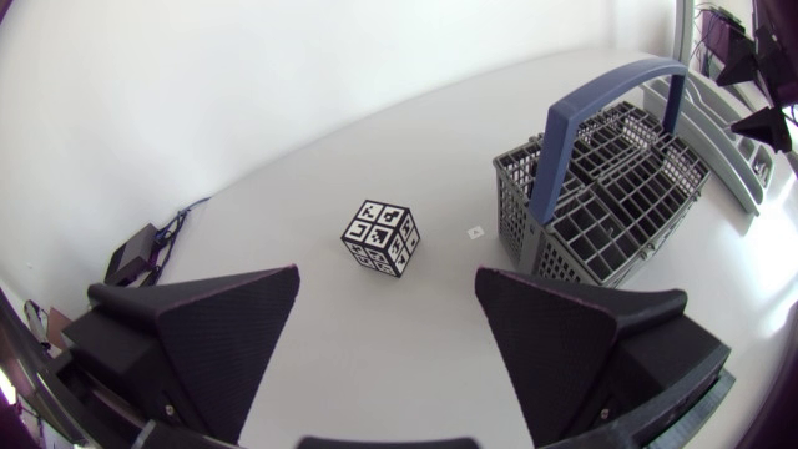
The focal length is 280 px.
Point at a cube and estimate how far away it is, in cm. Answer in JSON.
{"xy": [380, 237], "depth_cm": 29.7}
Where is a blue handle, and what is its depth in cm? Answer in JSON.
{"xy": [589, 99], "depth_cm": 12.0}
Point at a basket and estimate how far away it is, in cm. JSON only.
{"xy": [580, 236], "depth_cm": 16.4}
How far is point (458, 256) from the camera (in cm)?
32.1
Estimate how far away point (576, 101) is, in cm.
12.3
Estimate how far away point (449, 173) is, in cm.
41.3
